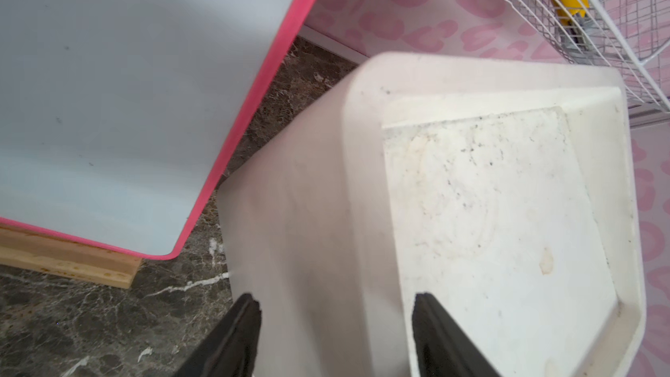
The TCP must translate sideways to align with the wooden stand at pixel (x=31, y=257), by 21.3 cm left.
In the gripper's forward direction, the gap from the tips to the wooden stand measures 7.4 cm.
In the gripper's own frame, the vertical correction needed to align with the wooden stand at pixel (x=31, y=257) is 5.7 cm down.
